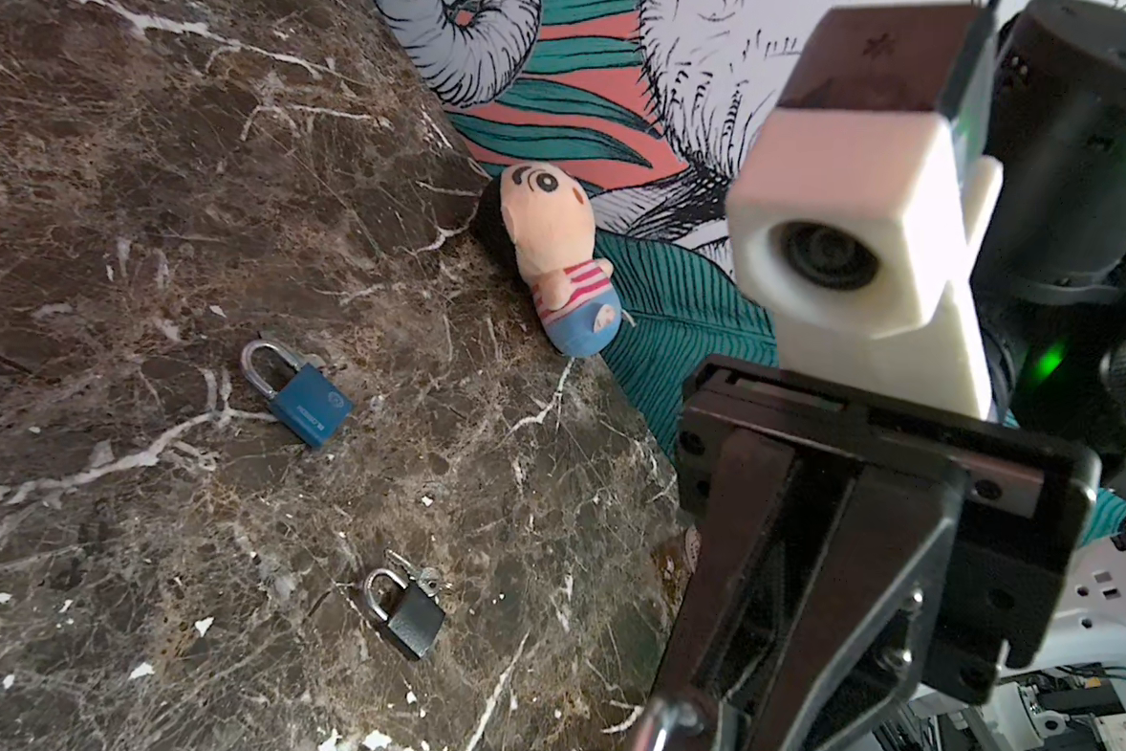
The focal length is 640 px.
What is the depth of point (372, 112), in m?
0.557
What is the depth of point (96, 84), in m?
0.360
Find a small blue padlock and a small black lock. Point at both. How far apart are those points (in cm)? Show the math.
Small blue padlock: at (308, 406), depth ≈ 36.5 cm
Small black lock: at (416, 617), depth ≈ 36.9 cm
Offset in the image plane ≈ 12.8 cm
Depth offset = 36.9 − 36.5 = 0.4 cm
Total distance = √(offset in the image plane² + depth offset²) = √(12.8² + 0.4²) = 12.8 cm
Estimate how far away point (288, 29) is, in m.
0.513
